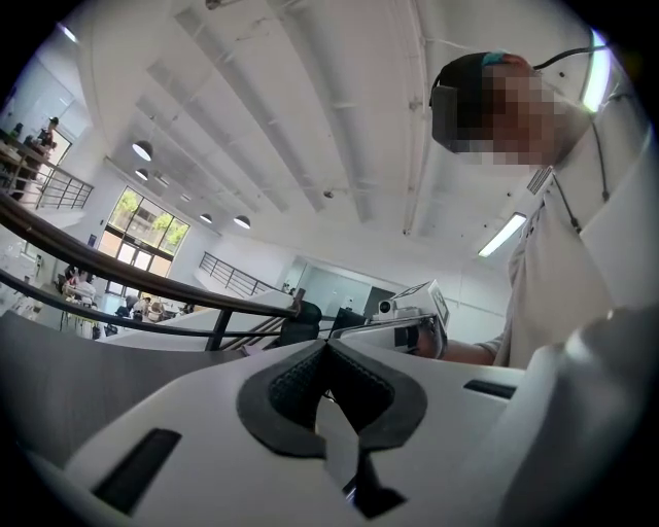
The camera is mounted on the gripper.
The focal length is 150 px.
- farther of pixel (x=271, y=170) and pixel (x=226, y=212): Pixel (x=226, y=212).
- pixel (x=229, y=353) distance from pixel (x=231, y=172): 4.7 metres.
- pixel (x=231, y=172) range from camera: 3.6 metres.
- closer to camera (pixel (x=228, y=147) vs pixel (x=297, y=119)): Pixel (x=297, y=119).
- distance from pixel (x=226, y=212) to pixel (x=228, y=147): 3.4 metres.
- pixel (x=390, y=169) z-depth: 2.3 metres.
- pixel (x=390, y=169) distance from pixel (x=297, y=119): 1.8 metres.
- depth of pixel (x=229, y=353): 0.7 metres.
